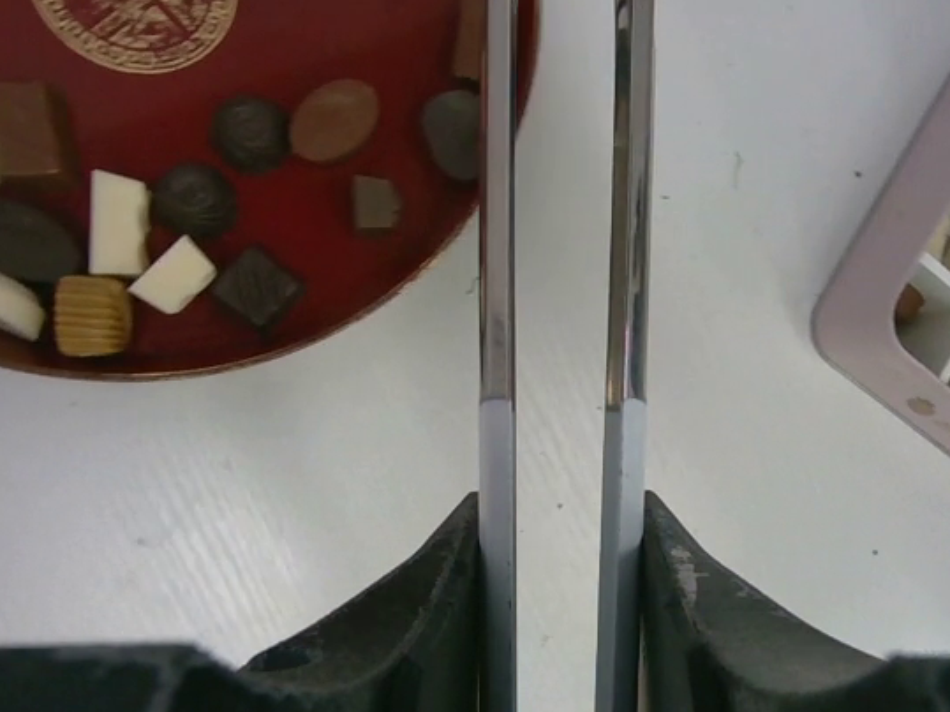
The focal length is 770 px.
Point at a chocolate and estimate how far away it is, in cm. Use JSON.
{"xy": [13, 237], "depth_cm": 26.0}
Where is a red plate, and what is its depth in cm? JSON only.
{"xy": [147, 51], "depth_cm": 28.4}
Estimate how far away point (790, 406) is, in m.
0.370
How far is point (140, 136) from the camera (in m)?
0.285
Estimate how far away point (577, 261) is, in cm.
33.8
